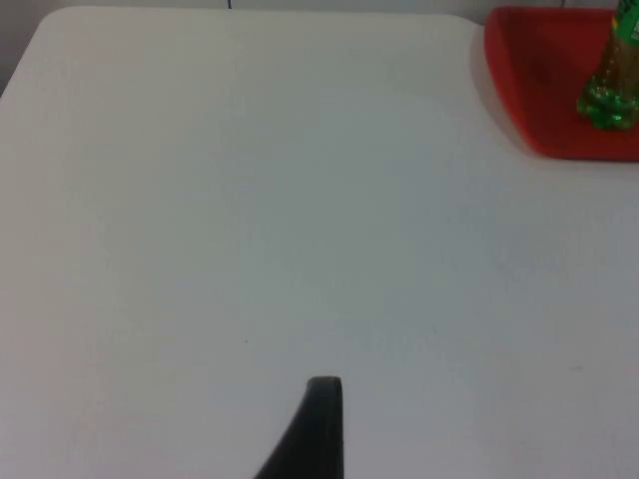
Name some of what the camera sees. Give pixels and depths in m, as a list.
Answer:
- labelled bottle (608, 90): 0.594 m

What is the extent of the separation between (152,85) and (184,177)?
0.482ft

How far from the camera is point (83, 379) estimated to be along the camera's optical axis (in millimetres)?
427

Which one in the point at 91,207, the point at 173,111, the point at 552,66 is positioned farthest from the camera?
the point at 552,66

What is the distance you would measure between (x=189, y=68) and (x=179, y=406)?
39.8cm

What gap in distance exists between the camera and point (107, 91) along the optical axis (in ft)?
2.093

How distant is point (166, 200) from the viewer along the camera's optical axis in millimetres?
541

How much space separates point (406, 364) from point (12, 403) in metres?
0.271

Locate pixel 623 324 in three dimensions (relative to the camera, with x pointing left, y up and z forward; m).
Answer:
(-0.228, -0.057, 0.470)

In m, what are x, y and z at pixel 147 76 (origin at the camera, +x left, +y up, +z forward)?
(0.187, 0.186, 0.657)

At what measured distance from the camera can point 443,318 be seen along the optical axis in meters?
0.468

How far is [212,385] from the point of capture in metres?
0.427

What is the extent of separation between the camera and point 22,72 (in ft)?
2.147

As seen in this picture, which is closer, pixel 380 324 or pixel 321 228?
pixel 380 324

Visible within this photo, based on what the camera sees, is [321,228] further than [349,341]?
Yes

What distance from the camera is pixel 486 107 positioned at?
0.638 metres

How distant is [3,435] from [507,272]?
1.260 ft

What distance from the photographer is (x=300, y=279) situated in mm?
488
